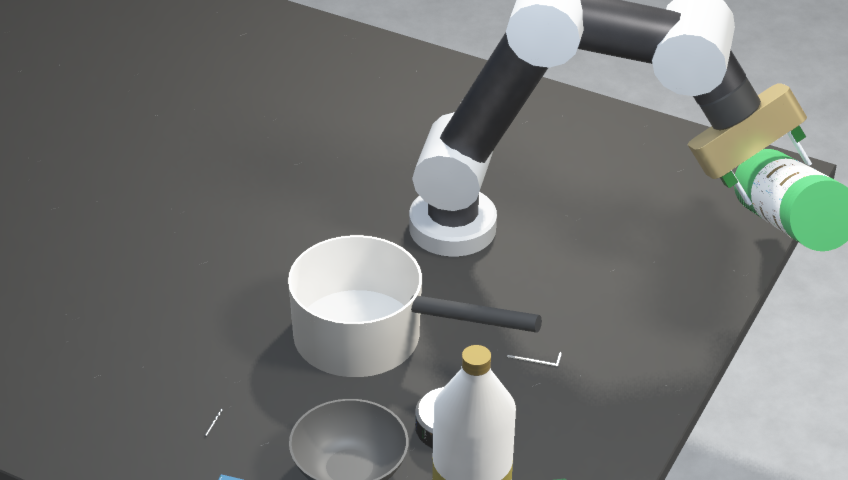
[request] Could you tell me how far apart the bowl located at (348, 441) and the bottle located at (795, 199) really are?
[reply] around 0.62 metres
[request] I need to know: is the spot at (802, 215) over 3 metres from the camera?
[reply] no
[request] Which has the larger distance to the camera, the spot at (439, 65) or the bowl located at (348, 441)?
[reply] the spot at (439, 65)
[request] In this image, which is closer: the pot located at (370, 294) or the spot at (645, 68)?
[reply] the pot located at (370, 294)
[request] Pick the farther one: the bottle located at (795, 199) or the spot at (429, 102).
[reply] the spot at (429, 102)
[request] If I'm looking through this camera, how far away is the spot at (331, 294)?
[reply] around 2.39 metres
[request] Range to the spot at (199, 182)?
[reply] around 2.58 metres
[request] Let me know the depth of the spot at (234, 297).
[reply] around 2.39 metres
